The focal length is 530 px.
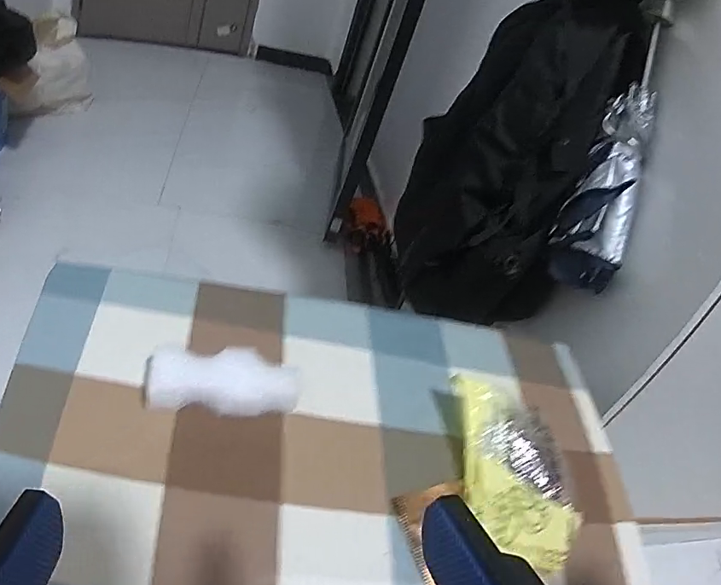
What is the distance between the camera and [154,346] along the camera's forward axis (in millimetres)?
306

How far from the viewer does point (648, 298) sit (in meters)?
0.48

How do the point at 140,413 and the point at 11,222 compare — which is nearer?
the point at 140,413

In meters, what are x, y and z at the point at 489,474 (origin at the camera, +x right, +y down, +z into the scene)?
(0.084, 0.109, 0.310)

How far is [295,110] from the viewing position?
1.84m

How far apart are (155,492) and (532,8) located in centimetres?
61.6

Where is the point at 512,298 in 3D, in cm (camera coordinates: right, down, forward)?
(18.2, 0.3, 61.0)

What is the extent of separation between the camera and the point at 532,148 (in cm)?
51.5

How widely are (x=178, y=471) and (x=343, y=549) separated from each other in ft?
0.32

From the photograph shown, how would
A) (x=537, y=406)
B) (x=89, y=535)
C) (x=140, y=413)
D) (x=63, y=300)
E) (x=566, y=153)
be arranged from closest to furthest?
(x=89, y=535) < (x=140, y=413) < (x=63, y=300) < (x=537, y=406) < (x=566, y=153)

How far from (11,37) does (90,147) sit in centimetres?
41.5

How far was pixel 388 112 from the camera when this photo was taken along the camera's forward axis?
131.7cm

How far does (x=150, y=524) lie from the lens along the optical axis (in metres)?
0.22

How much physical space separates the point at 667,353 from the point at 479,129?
290mm

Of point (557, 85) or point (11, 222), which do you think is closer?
point (557, 85)

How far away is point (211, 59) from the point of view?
2.07 metres

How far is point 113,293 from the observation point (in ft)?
1.06

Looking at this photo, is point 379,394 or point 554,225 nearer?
point 379,394

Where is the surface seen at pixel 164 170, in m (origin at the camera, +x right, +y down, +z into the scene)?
(-0.485, -0.325, 1.259)

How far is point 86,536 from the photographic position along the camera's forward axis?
0.672 ft

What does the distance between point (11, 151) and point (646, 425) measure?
4.805 ft

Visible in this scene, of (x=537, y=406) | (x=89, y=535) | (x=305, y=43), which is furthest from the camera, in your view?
(x=305, y=43)

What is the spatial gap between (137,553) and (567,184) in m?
0.51
